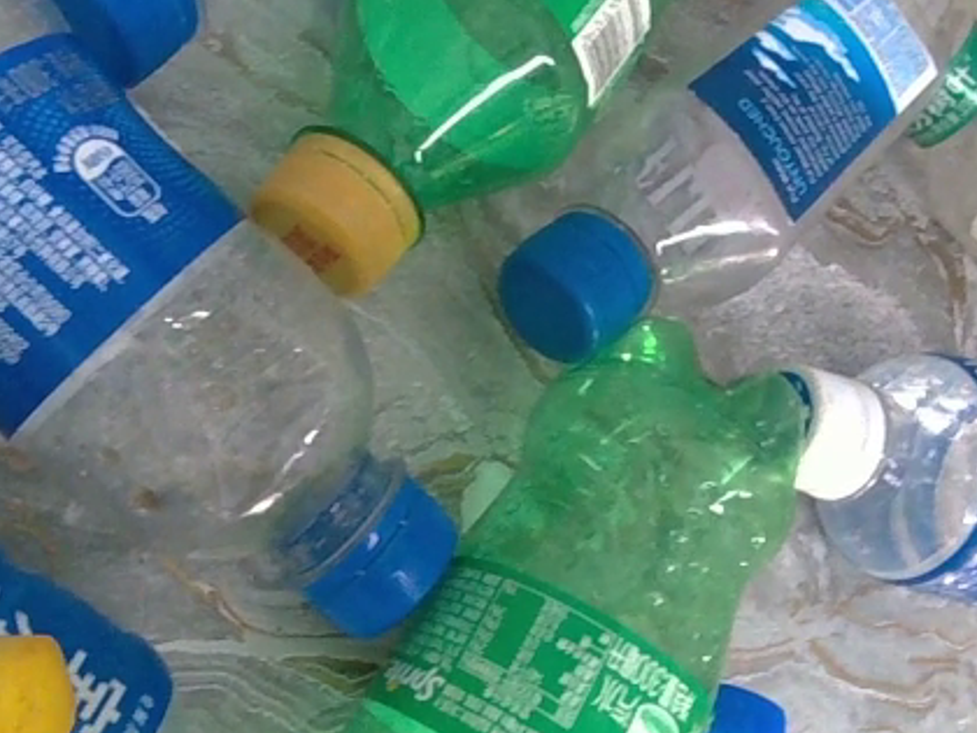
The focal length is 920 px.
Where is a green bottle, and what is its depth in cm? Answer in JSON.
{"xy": [531, 724], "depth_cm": 15.0}
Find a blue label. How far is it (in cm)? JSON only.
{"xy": [15, 217], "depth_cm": 13.2}
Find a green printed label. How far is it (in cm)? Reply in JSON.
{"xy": [515, 671], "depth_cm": 15.5}
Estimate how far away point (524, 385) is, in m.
0.23
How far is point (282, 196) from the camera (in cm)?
17.2
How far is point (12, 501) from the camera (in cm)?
17.3
